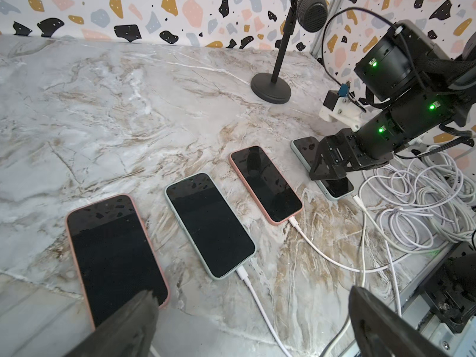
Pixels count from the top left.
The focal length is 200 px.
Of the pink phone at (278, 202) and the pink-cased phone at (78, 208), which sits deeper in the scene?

That's the pink phone.

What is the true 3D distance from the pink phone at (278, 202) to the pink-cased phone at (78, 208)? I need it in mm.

Roughly 268 mm.

